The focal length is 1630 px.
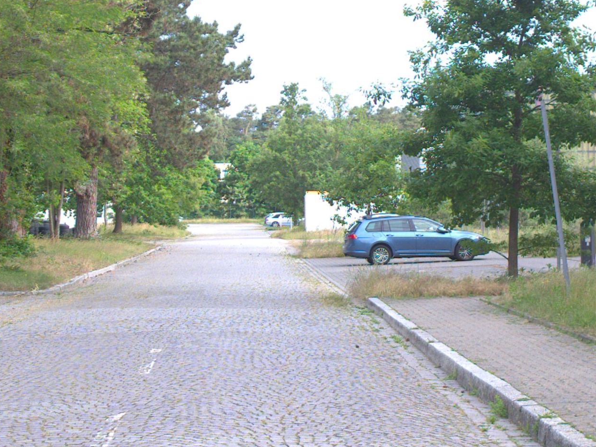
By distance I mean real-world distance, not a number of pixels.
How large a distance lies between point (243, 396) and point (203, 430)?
1.93m

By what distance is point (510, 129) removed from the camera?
2827cm

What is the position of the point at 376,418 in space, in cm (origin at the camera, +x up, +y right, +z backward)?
(-148, 60, -1250)

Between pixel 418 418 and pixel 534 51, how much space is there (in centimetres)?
1776

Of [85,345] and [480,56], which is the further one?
[480,56]

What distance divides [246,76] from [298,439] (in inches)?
2477

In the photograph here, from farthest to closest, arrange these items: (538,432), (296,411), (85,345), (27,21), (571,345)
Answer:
1. (27,21)
2. (85,345)
3. (571,345)
4. (296,411)
5. (538,432)

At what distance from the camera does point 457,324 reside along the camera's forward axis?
70.4 ft

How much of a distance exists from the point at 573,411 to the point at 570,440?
130cm

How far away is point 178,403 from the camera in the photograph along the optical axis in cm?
1283

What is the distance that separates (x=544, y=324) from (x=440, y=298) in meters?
6.14

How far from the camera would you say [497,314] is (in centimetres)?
2296

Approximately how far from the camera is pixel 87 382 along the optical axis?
48.4 ft

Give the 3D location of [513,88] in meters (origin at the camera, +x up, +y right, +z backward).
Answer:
(2.37, 3.81, -28.97)

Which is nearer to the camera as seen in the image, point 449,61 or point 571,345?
point 571,345

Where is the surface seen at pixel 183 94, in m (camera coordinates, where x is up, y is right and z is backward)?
(5.01, -4.51, -63.95)

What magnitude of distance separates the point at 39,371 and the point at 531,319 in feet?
26.1

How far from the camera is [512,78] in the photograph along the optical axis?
95.7 ft

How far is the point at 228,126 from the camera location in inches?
3122

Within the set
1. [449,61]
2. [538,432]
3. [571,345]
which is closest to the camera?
[538,432]

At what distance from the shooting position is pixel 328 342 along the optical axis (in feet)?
65.2

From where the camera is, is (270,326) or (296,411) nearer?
(296,411)

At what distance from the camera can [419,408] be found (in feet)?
43.7
